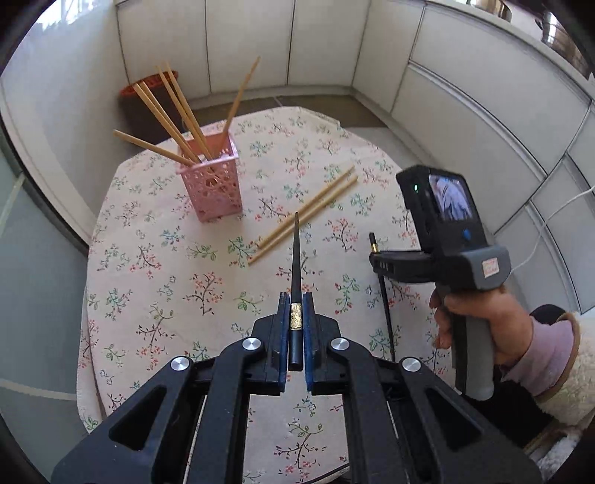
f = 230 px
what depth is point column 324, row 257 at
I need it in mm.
305 mm
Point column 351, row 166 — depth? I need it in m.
0.409 m
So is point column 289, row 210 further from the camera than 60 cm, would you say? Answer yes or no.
No
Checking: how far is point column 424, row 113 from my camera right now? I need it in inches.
29.2 in
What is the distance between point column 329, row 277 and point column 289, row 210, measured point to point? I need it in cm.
11.7 cm
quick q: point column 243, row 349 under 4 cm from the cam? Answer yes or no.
No
